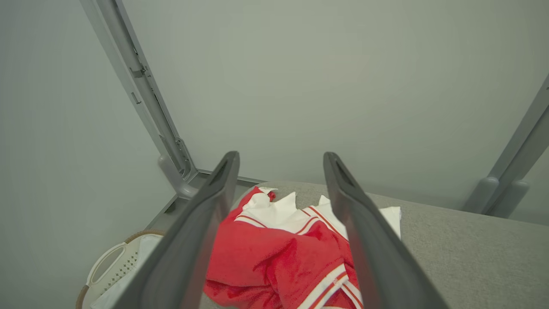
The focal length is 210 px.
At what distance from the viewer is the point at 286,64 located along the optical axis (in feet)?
1.646

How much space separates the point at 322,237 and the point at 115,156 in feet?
1.884

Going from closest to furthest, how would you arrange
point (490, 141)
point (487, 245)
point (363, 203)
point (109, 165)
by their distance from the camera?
1. point (363, 203)
2. point (487, 245)
3. point (490, 141)
4. point (109, 165)

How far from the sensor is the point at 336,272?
0.655 ft

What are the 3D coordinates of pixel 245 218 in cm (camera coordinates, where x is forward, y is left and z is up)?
(25.3, 3.5, -8.6)

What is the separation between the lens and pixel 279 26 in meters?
0.456

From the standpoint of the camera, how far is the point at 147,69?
0.601 m

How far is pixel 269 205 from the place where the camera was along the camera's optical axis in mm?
303

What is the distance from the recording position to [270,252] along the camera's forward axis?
0.660 ft

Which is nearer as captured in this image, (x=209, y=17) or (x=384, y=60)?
(x=384, y=60)

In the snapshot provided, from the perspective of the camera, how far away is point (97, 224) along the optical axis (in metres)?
0.520

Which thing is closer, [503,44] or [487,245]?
[487,245]

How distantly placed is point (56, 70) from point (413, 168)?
0.858 meters

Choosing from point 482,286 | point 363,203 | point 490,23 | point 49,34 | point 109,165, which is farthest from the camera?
point 109,165

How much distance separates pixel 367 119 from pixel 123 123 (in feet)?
2.095

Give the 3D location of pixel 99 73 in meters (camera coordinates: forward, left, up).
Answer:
(0.482, 0.420, 0.179)

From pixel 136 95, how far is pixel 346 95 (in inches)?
22.27

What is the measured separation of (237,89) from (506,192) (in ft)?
2.461

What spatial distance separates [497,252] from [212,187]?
1.153 ft

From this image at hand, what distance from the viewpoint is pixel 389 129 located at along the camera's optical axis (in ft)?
1.660

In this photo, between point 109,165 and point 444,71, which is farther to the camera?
point 109,165

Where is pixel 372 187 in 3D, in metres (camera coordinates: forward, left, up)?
(0.630, -0.296, -0.121)

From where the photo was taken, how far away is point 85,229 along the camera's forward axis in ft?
1.629
